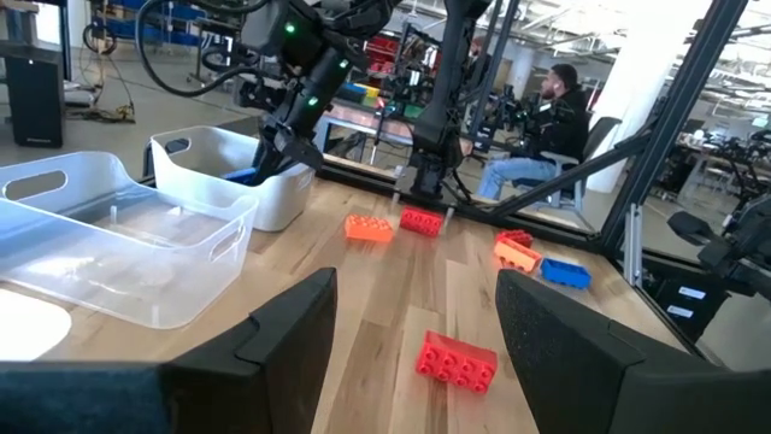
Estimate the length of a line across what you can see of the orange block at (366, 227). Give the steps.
True span ≈ 6.9 cm
Edge pixels: (344, 225), (393, 231)
Span in the image = √((393 − 344)² + (231 − 225)²) = 49 px
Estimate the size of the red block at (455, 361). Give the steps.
True span ≈ 6.2 cm
Edge pixels: (421, 350), (493, 374)
Span in the image = √((493 − 421)² + (374 − 350)²) = 76 px
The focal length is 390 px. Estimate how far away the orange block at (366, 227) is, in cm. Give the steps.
Distance from the camera = focal length × true span / span in the image = 390 × 6.9 / 49 = 54.9 cm
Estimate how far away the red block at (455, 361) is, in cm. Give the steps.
Distance from the camera = focal length × true span / span in the image = 390 × 6.2 / 76 = 31.8 cm
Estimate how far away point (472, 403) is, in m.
0.316
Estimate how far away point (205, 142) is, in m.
0.586
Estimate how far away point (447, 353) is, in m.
0.322
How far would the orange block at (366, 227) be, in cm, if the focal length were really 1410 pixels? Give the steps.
Distance from the camera = focal length × true span / span in the image = 1410 × 6.9 / 49 = 198.6 cm
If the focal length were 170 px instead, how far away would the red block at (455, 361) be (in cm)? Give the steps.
Distance from the camera = focal length × true span / span in the image = 170 × 6.2 / 76 = 13.9 cm
